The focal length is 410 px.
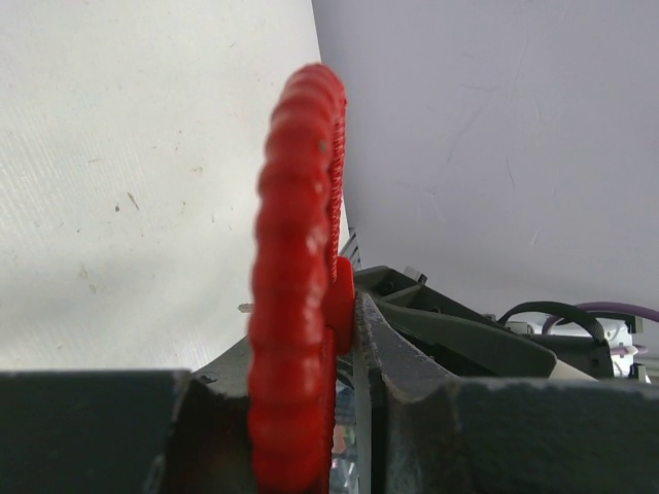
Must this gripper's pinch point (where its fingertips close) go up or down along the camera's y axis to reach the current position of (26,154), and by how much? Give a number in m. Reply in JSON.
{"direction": "up", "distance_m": 0.074}

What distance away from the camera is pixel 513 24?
617 mm

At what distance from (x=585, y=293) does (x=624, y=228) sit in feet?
0.458

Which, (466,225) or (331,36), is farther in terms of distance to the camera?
(466,225)

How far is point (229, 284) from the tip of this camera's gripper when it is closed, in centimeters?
29.1

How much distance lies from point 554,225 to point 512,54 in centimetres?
30.4

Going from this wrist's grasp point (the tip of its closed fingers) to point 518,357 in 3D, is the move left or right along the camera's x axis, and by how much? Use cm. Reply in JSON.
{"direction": "right", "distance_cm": 8.9}

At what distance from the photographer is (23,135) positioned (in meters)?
0.231

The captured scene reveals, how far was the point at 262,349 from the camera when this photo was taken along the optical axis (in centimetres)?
6.0

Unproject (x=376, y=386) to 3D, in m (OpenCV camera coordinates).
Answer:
(0.008, 0.024, 0.070)

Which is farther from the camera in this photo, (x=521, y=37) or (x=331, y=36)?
(x=331, y=36)

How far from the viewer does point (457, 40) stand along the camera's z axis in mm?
649

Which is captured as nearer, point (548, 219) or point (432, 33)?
point (432, 33)

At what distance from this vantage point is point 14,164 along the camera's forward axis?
0.227m

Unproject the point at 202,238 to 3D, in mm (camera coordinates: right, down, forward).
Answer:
(-121, -12, 381)

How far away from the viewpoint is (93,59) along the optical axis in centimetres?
27.5

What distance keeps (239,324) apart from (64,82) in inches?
10.61

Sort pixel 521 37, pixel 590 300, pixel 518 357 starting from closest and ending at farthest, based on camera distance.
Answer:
pixel 518 357 → pixel 521 37 → pixel 590 300

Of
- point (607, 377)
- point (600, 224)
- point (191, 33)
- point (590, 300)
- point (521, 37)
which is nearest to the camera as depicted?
point (607, 377)

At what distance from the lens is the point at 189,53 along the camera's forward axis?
37.0 cm

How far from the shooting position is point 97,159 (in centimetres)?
27.6

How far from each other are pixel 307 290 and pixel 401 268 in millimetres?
808

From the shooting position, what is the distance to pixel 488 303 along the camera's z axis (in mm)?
824

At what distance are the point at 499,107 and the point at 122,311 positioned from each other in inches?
25.31

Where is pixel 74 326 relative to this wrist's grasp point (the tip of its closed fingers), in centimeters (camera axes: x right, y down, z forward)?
(-16.5, 3.1, 10.9)

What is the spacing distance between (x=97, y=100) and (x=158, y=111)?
58 mm

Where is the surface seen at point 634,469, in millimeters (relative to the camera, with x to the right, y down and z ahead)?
(22, 16, 29)
